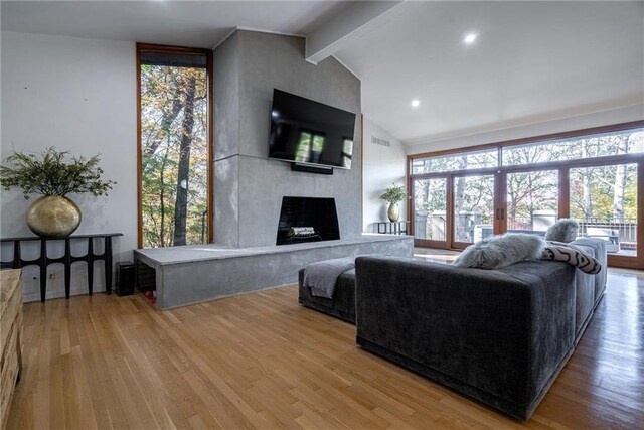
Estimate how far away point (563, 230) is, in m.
3.280
